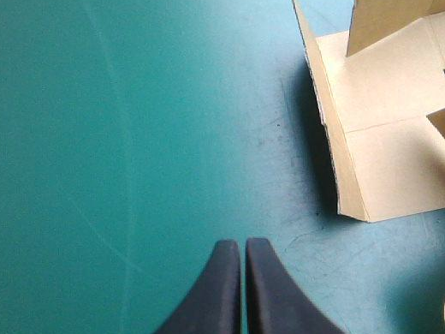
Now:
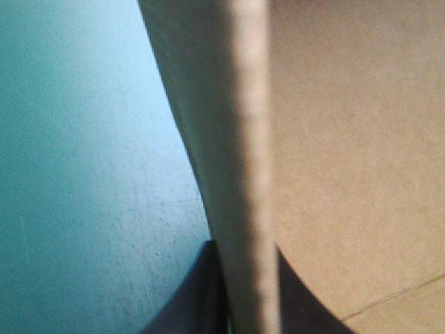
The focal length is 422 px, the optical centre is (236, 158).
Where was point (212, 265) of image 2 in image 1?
on the gripper
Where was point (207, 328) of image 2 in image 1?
on the gripper
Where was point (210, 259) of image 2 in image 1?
on the gripper
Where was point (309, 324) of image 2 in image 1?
on the gripper
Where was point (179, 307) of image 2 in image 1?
on the gripper
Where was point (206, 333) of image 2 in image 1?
on the gripper
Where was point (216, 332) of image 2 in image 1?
on the gripper
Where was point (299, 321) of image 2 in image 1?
on the gripper
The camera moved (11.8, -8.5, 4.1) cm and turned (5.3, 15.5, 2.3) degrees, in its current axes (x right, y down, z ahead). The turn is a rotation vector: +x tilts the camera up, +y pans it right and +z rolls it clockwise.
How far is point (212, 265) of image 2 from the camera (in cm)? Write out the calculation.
Same point in image 1: it moves with the camera, so can't triangulate
Depth ≈ 9.9 cm
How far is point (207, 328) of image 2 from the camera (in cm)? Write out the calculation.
Same point in image 1: it moves with the camera, so can't triangulate
Depth ≈ 7.5 cm
